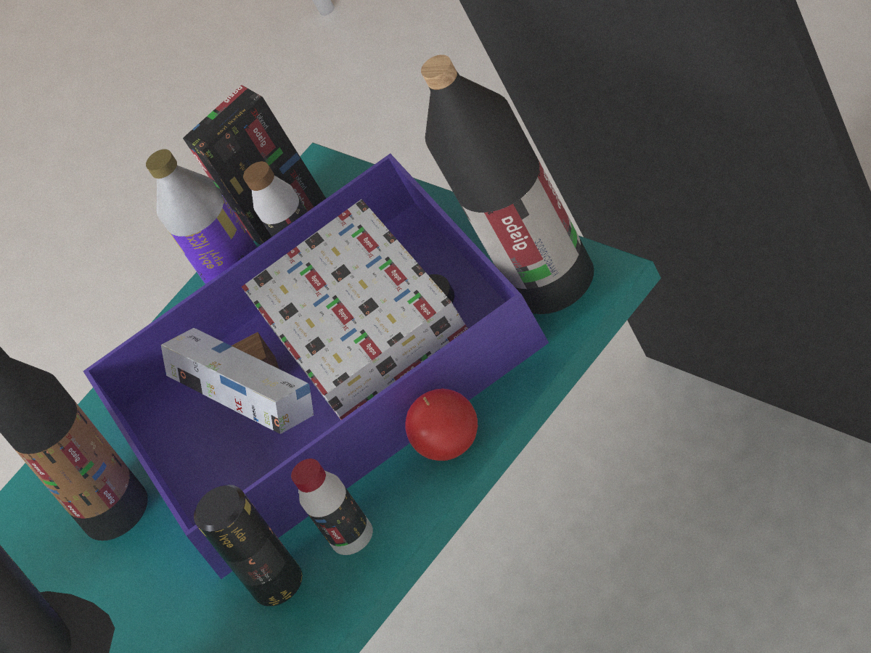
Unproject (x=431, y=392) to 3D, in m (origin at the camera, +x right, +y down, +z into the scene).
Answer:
(-0.004, 0.064, 2.282)

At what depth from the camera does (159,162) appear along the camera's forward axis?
2454 millimetres

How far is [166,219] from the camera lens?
2484mm

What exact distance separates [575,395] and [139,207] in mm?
1014

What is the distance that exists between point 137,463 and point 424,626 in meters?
0.768

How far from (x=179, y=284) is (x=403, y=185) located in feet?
4.311

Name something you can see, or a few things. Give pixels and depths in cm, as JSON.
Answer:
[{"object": "box", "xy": [237, 380], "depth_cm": 235.3}]

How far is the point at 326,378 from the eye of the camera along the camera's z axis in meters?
2.306

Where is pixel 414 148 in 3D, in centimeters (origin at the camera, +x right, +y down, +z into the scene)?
(-3.4, -28.6, 379.0)

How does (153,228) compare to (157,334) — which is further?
(153,228)

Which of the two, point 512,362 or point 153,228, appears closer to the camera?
point 512,362

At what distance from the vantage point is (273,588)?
2.245m

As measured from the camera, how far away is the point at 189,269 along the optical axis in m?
3.816

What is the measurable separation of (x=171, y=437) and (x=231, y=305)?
0.520 feet

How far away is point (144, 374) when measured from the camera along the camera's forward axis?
252.2 cm

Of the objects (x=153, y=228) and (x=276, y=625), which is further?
(x=153, y=228)

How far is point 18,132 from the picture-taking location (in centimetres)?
426.3

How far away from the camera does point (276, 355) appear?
8.186 feet
